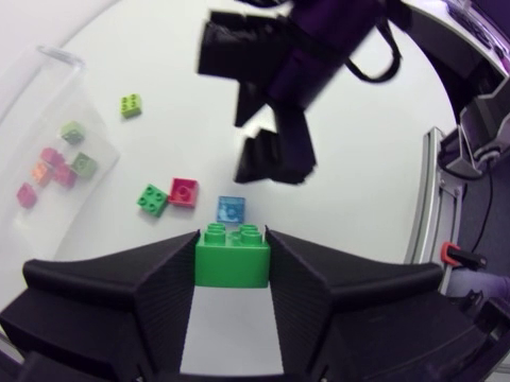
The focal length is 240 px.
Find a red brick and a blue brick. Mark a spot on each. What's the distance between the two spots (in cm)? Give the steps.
Red brick: pixel (185, 191), depth: about 30.1 cm
Blue brick: pixel (233, 208), depth: about 28.4 cm
Difference in the image plane: about 6.3 cm
Depth difference = 30.1 - 28.4 = 1.7 cm
Total distance = sqrt(difference in the image plane^2 + depth difference^2) = sqrt(6.3^2 + 1.7^2) = 6.5 cm
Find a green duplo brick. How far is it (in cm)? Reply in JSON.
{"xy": [233, 256], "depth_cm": 9.3}
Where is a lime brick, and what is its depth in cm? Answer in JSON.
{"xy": [132, 104], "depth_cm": 35.0}
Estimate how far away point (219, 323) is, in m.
0.251
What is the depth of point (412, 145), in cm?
33.6
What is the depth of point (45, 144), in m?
0.189
